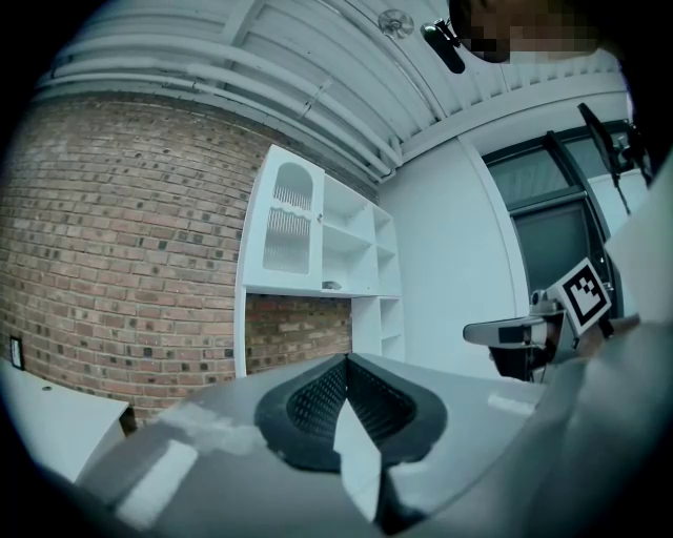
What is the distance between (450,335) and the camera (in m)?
1.01

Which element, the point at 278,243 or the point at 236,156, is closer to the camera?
the point at 278,243

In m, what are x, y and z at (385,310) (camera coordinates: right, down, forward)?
(0.326, 0.283, 1.144)

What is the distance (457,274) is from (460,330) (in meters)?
0.42

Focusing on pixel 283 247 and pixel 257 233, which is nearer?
pixel 257 233

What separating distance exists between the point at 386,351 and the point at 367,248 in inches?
29.99

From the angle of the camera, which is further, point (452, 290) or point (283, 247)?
point (452, 290)

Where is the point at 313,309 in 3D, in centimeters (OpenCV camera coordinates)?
(-17.0, 22.5, 94.7)

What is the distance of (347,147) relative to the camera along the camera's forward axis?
4.104 ft

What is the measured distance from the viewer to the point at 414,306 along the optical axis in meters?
1.26

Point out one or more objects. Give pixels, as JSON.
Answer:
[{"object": "dark window", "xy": [552, 236]}]

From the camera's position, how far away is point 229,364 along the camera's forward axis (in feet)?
1.93

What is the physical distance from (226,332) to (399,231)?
60.88 inches

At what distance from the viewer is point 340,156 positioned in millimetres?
1332

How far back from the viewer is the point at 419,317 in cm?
122.1

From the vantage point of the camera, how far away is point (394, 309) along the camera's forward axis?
1.09 meters

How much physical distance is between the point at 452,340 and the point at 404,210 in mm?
1237

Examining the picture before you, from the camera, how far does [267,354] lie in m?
0.72
